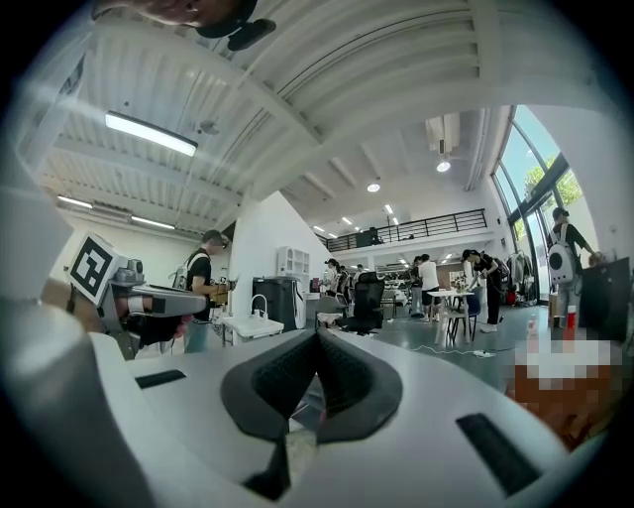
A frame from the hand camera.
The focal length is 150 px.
excess range of the surface at x=363, y=241 relative to the surface at x=282, y=205: 2.98 metres
greater camera distance (the surface at x=376, y=287, the surface at x=271, y=327): the surface at x=376, y=287
the surface at x=340, y=208 or the surface at x=267, y=155 nearer camera: the surface at x=267, y=155
depth reading for the surface at x=431, y=164: 4.58 metres
